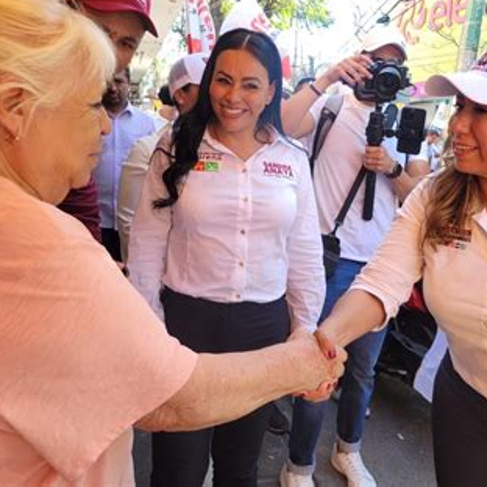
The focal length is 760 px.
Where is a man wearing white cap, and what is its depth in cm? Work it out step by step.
Pixel: (145, 145)
Edges: (122, 259), (197, 53)
Size in pixels = sqrt((197 - 122)^2 + (259 - 53)^2) = 219 px
Physical size: about 71.6 cm
Distance = focal length * physical size / size in pixels = 760 * 71.6 / 219 = 248.5 cm
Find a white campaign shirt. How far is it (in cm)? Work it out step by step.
Pixel: (233, 231)
Edges: (133, 223), (319, 238)
Size in pixels = sqrt((319 - 133)^2 + (238 - 223)^2) = 187 px
Physical size: about 47.1 cm
Distance = focal length * physical size / size in pixels = 760 * 47.1 / 187 = 191.4 cm
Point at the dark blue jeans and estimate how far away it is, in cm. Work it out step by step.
Pixel: (348, 384)
Edges: (309, 470), (362, 264)
Size in pixels = sqrt((362 - 309)^2 + (470 - 264)^2) = 213 px
Physical size: about 66.1 cm
Distance = focal length * physical size / size in pixels = 760 * 66.1 / 213 = 235.8 cm
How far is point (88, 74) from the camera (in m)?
1.269
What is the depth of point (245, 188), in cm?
191.8
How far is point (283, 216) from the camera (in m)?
1.939
